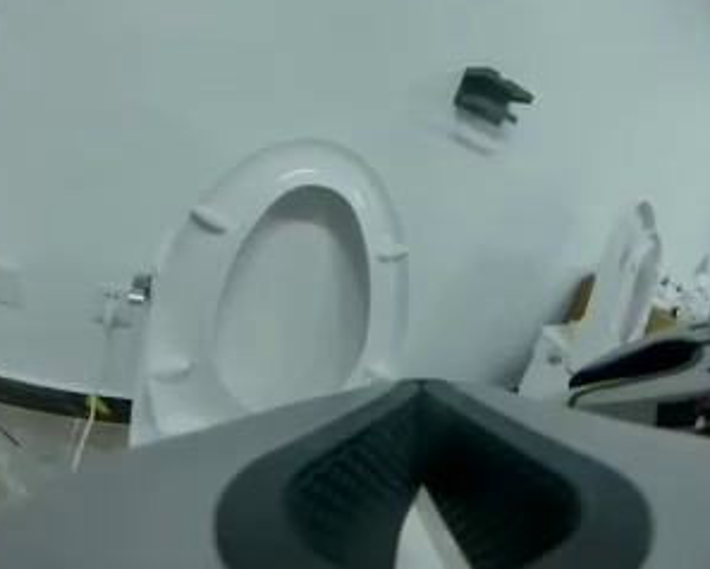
distance the spot at x=553, y=72 to the spot at x=639, y=355 (cm) ... 98
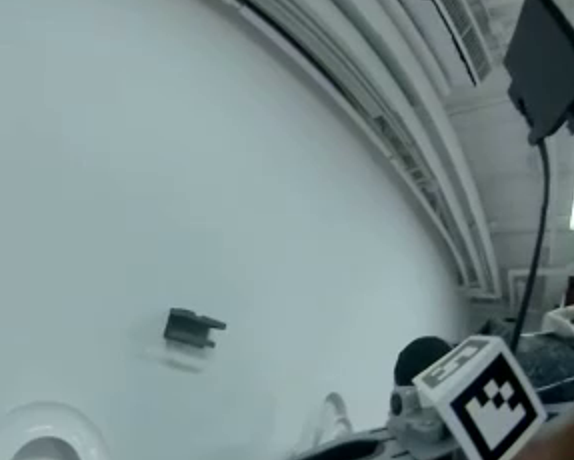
distance the spot at x=349, y=225 to the spot at x=95, y=385 (cm) ... 156
